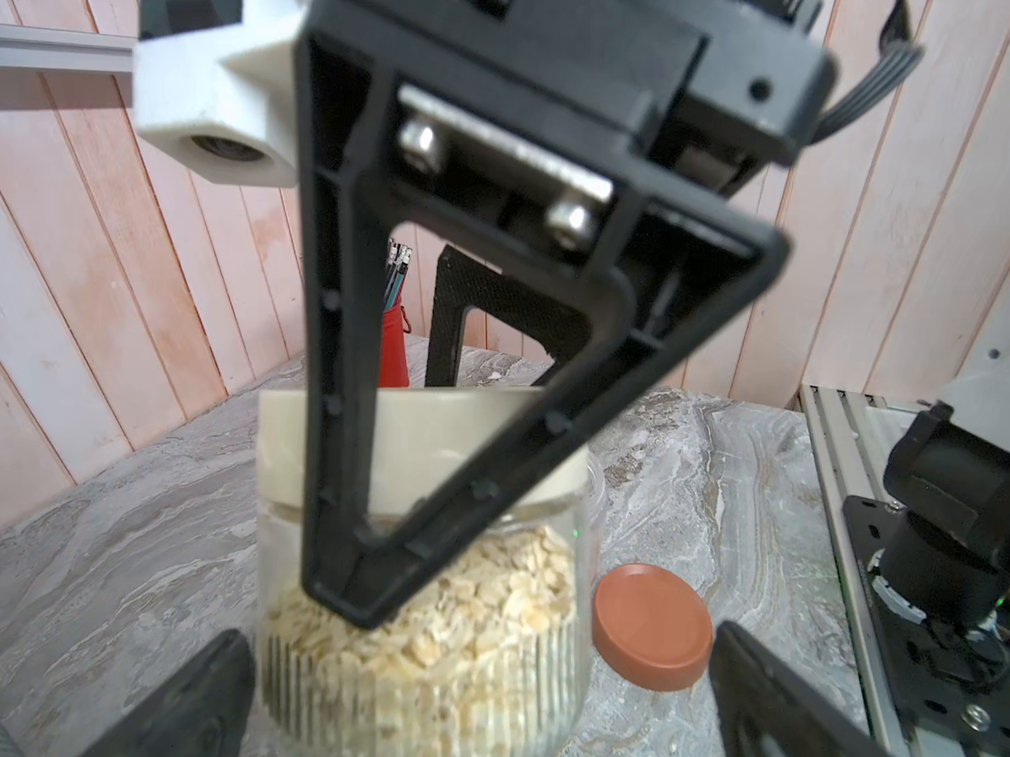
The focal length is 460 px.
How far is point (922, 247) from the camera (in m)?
0.52
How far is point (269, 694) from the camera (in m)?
0.09
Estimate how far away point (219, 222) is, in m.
0.60
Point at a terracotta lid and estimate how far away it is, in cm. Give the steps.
Location: (651, 624)
Edges: (639, 685), (664, 569)
Size in the image = √((664 − 639)² + (685 − 569)²) = 119 px
True size ≈ 8.0 cm
Depth = focal length × true size / size in the image = 460 × 8.0 / 119 = 30.9 cm
